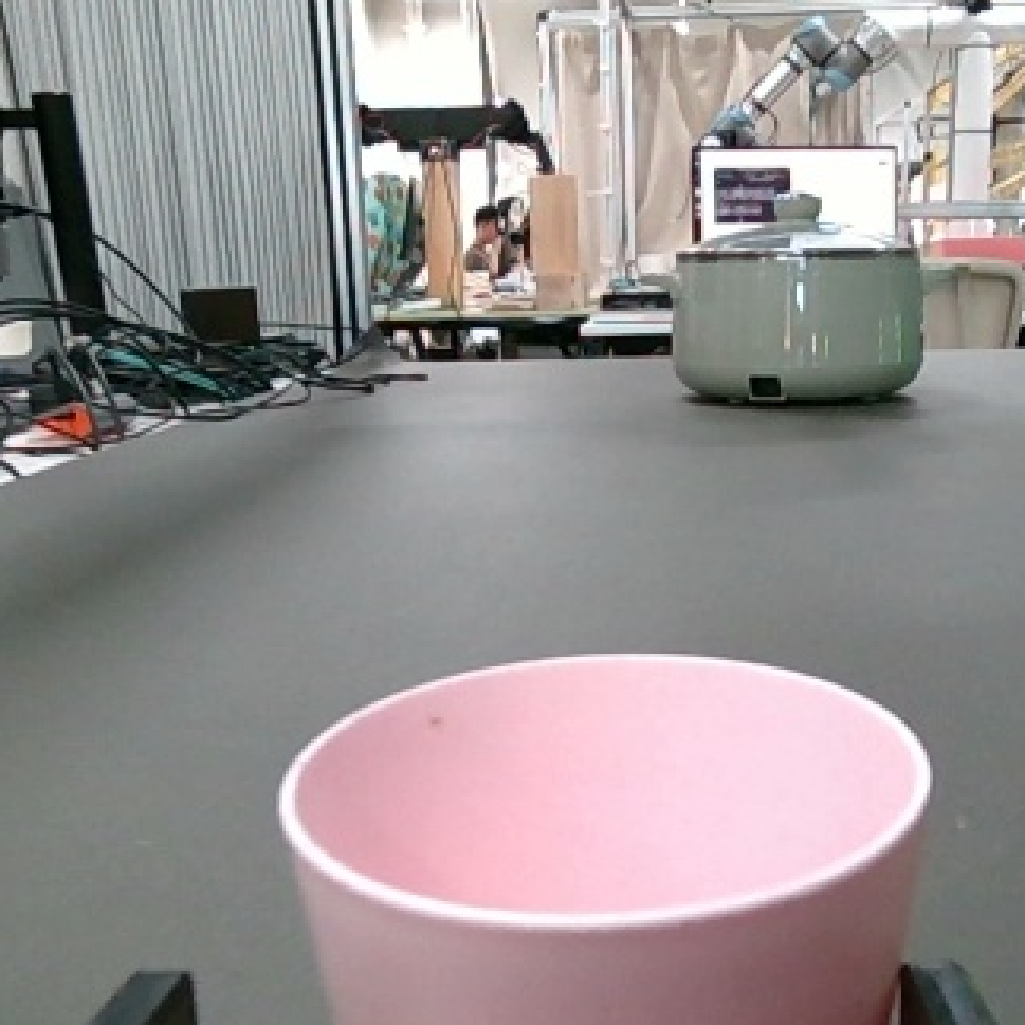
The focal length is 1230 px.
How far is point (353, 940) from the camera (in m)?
0.119
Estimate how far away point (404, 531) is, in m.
0.663
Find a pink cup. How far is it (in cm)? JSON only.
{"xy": [607, 886], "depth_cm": 17.5}
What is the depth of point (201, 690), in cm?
41.9
